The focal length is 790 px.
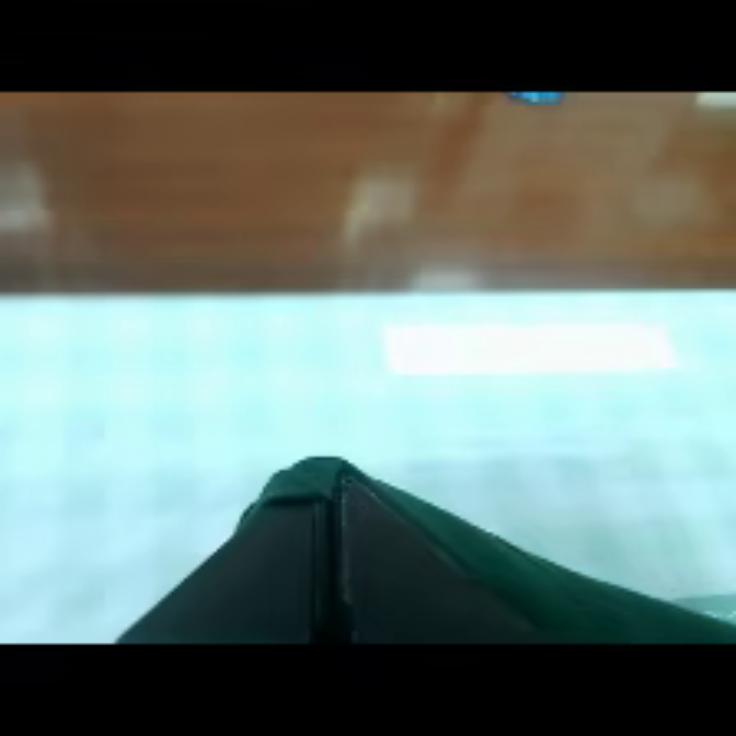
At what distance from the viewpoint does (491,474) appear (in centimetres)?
73.6

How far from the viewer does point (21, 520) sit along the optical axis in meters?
0.634

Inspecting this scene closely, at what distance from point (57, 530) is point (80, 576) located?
0.045 meters

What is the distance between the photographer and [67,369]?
71.7cm

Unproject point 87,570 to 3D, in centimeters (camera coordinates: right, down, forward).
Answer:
(-20.1, 14.9, 61.9)

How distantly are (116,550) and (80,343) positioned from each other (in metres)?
0.209

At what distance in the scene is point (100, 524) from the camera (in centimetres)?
64.4

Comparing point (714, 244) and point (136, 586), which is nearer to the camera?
point (136, 586)

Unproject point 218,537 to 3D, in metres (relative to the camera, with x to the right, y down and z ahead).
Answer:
(-0.103, 0.130, 0.655)

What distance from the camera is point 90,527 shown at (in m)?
0.641

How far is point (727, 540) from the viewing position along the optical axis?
73.9 cm

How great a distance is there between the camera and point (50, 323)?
29.16 inches

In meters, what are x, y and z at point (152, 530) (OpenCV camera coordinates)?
(-0.156, 0.123, 0.648)

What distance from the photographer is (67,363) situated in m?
0.721

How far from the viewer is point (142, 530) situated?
2.121 ft

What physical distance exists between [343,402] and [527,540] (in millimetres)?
210

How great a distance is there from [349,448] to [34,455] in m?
0.273

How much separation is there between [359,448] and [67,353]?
0.929ft

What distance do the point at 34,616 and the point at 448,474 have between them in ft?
1.203
